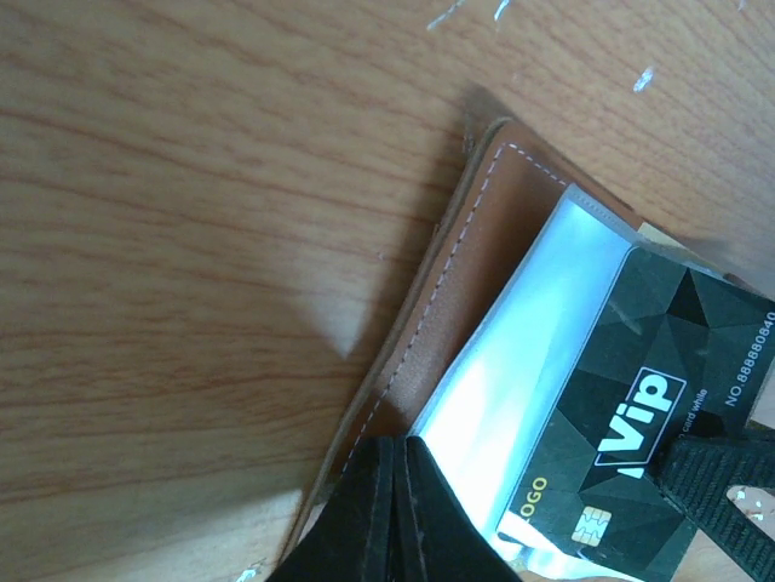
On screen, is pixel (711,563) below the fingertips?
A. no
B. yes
B.
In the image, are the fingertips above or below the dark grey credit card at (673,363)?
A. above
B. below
B.
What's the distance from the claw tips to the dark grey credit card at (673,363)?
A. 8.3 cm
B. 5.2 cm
A.
